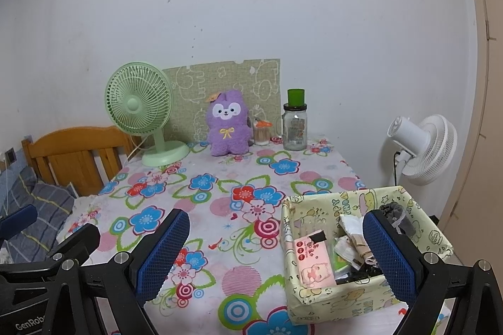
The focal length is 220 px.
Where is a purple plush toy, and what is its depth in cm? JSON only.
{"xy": [228, 123], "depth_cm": 66.8}
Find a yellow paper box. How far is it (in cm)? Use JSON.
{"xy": [352, 298], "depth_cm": 17.5}
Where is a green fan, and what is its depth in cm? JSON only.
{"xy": [141, 112], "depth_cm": 51.5}
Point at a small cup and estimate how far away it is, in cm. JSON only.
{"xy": [261, 134], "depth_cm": 73.6}
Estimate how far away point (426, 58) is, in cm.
74.4
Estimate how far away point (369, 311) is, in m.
0.202
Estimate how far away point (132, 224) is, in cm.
37.4
